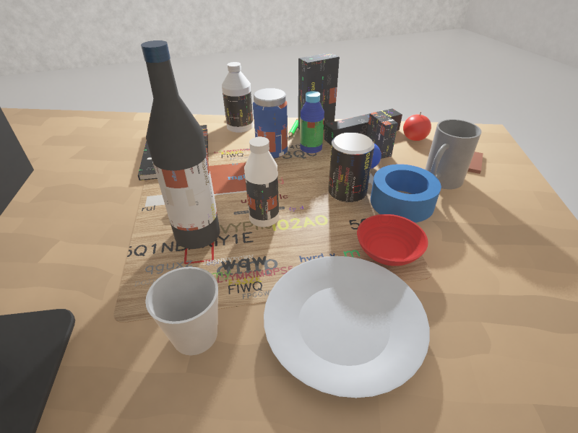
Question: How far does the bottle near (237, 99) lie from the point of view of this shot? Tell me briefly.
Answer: The camera sees the bottle near (237, 99) at a depth of 85.2 cm.

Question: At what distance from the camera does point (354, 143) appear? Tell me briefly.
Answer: From the lens, point (354, 143) is about 63.0 cm away.

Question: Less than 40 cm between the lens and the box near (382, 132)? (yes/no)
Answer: No

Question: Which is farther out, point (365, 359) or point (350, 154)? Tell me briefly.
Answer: Out of point (365, 359) and point (350, 154), the one further from the camera is point (350, 154).

